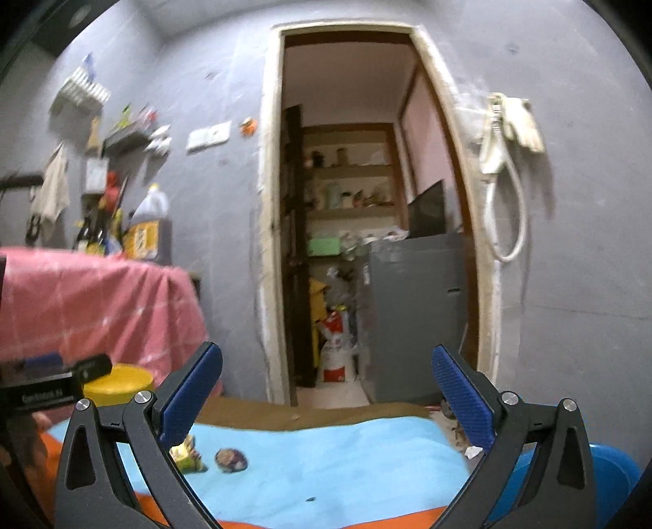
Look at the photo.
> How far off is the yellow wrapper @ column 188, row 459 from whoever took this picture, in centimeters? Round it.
17 cm.
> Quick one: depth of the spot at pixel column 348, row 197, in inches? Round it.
81 in.
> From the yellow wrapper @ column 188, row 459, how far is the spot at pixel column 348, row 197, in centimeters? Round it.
208 cm.
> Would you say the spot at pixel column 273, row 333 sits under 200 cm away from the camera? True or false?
True.
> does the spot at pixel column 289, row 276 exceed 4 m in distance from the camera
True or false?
False.
